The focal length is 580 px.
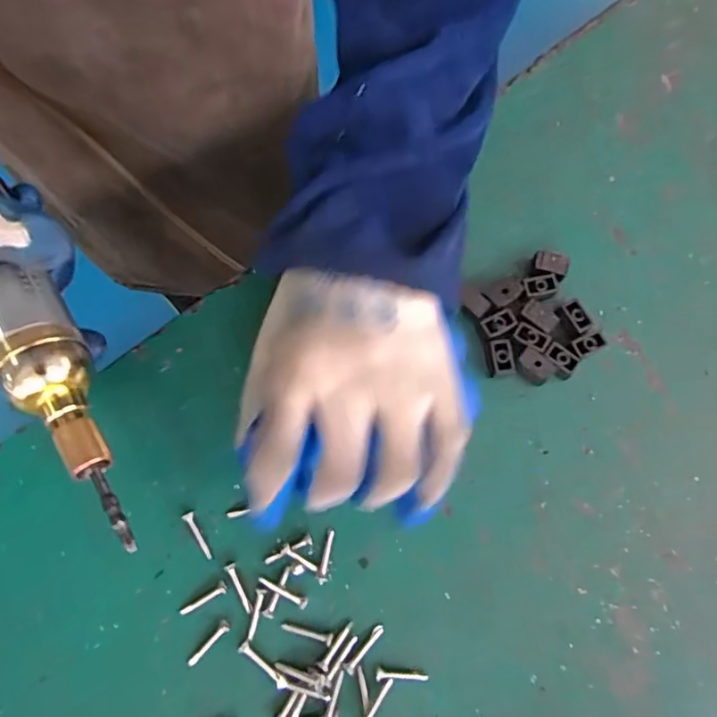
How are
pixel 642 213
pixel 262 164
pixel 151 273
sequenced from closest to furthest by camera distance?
1. pixel 642 213
2. pixel 262 164
3. pixel 151 273

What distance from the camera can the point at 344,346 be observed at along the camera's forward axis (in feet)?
0.711

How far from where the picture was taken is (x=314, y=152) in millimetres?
250

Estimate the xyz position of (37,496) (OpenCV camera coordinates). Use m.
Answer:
(-0.161, 0.069, 0.290)

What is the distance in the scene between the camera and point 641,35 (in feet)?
1.249

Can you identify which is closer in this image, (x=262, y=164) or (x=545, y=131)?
(x=545, y=131)

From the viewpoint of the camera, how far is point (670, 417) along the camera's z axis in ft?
1.021

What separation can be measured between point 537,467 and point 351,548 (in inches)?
4.09

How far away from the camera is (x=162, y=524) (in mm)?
285

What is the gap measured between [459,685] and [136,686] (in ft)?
0.492

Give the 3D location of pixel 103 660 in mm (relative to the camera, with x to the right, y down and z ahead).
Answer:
(-119, 141, 270)

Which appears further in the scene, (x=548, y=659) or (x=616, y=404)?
(x=616, y=404)

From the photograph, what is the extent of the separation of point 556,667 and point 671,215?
25.6 centimetres

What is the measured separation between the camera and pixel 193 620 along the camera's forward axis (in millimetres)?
274

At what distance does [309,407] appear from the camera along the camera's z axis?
0.727 ft

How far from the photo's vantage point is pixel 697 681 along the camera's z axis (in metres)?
0.271

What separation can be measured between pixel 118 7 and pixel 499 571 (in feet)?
1.439

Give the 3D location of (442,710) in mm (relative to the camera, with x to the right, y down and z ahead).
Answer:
(39, 162, 266)

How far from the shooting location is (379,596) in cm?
28.0

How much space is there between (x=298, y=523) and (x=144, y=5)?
37.6 centimetres

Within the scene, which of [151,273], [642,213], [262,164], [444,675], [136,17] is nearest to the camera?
[444,675]

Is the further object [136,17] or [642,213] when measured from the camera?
[136,17]

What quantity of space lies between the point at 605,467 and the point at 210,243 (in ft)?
1.524
